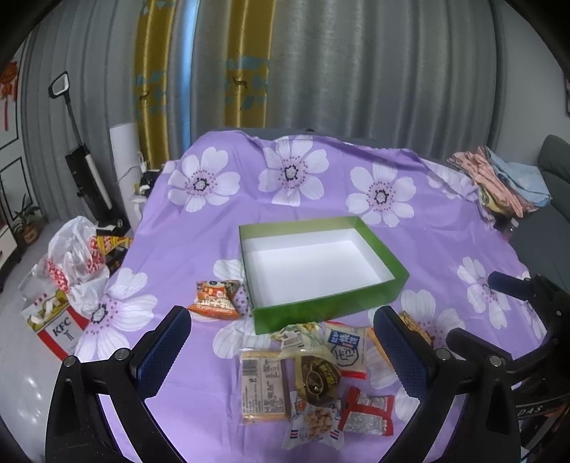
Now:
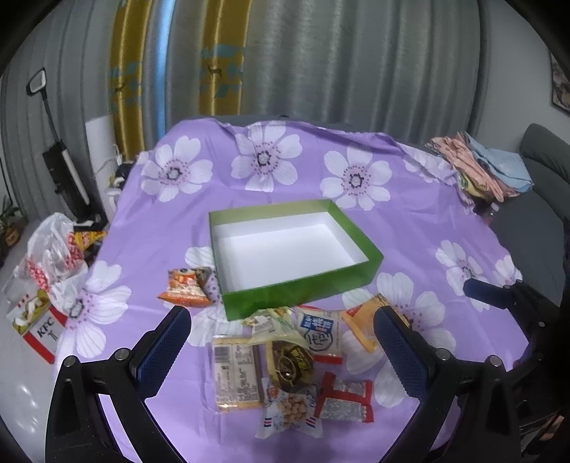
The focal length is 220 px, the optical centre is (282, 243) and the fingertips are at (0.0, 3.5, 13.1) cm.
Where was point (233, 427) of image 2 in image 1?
[258, 438]
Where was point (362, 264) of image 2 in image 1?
[388, 282]
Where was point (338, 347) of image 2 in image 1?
[363, 362]
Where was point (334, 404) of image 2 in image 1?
[357, 417]
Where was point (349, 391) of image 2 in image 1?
[372, 405]
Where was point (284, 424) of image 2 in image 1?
[309, 436]
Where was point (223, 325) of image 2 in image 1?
[251, 338]
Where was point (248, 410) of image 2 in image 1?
[273, 421]
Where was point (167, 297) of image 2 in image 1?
[196, 309]
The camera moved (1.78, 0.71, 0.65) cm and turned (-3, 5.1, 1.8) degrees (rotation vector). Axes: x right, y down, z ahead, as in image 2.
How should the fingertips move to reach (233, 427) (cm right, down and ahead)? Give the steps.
In image 1: (258, 438)
Lens distortion: too large to triangulate
Depth ≈ 18.6 cm
Right of the camera ≈ -5.8 cm
Down from the camera ≈ 21.8 cm
From the fingertips = (right, down, depth) - fingertips = (-5.8, 21.8, 18.6) - (0.0, 3.5, 13.1) = (-5.8, 18.3, 5.5) cm
Would closing now pinch that exact spot? no
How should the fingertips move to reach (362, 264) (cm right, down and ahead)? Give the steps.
In image 1: (388, 282)
Lens distortion: small
With the camera's turn undone = (388, 282) rotated by (3, -5.1, -1.8) degrees = (365, 266)
Shift in x = 365 - 362 = 3 px, too small to triangulate
Depth ≈ 33.2 cm
Right of the camera ≈ 12.6 cm
Down from the camera ≈ 3.4 cm
From the fingertips = (right, down, depth) - fingertips = (12.6, 3.4, 33.2) - (0.0, 3.5, 13.1) = (12.6, -0.1, 20.1) cm
Would closing now pinch that exact spot? no
